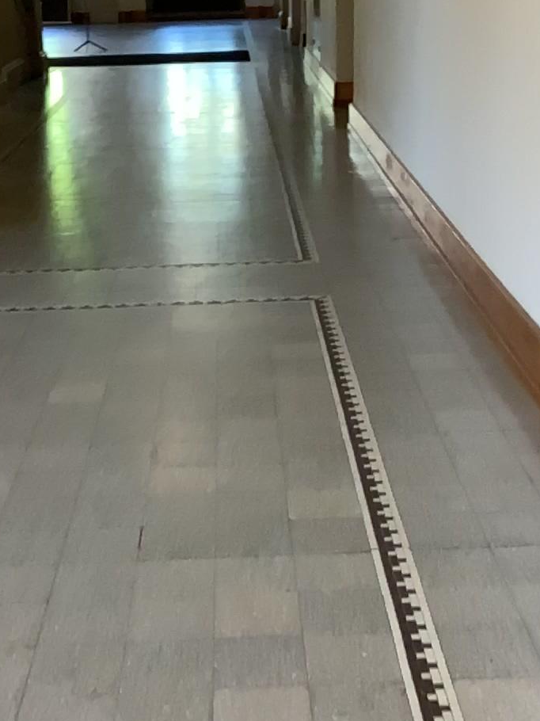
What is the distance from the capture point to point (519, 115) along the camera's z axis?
14.7ft

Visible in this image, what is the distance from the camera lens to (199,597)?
303cm

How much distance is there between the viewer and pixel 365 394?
434cm

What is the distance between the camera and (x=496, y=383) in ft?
14.6

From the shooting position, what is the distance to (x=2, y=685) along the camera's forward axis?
2.68 metres

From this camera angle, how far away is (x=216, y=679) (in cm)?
268

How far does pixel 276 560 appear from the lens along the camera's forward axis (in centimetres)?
320

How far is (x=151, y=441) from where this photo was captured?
3.99 m

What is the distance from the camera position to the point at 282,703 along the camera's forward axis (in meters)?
2.59
